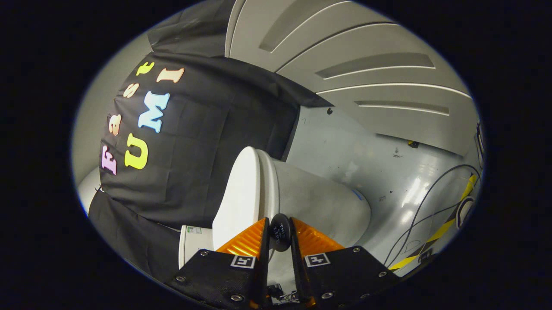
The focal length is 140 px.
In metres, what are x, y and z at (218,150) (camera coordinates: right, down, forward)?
(-0.500, -0.096, 1.054)

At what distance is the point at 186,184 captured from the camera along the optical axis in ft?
3.215

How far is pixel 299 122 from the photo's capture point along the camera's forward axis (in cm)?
120.7

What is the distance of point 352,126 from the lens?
0.664 meters

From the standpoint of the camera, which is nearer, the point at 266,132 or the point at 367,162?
the point at 367,162

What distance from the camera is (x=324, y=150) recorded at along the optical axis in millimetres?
829

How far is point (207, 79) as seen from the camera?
870mm

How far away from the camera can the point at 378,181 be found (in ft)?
1.567

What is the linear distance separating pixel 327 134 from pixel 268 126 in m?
0.564

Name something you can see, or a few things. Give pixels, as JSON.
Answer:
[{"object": "toilet lid", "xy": [239, 194]}, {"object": "small black knob", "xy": [280, 232]}]

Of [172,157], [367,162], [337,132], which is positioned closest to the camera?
[367,162]

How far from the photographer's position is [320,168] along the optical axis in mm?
825

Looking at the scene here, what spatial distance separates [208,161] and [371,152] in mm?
1109

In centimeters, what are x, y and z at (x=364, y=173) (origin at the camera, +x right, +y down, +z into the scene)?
(37.4, 6.4, 55.2)

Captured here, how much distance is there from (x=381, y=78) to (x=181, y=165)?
1269mm

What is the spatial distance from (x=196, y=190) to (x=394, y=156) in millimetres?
1344

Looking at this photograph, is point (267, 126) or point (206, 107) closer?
point (206, 107)

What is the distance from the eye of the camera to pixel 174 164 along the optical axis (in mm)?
917
